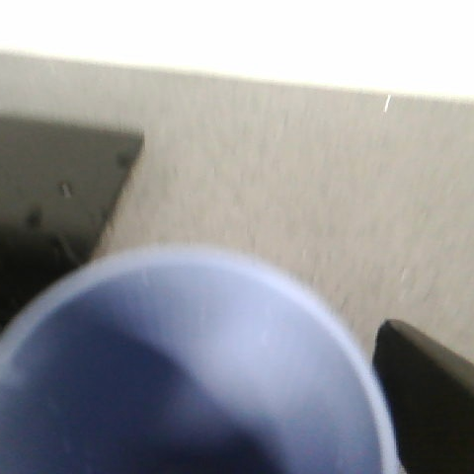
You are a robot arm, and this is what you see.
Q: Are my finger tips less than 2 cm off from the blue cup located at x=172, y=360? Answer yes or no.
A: yes
